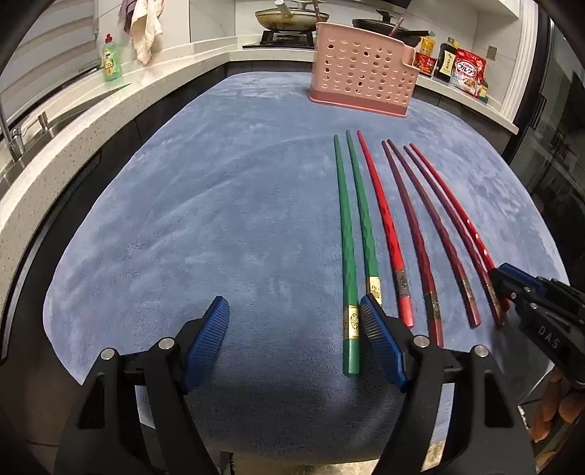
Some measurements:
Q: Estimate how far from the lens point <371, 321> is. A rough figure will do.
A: Around 10 cm.
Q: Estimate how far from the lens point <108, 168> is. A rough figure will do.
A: Around 22 cm.
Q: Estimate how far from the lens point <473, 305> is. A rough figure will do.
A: Around 12 cm.
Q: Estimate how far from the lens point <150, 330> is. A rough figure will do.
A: Around 10 cm.
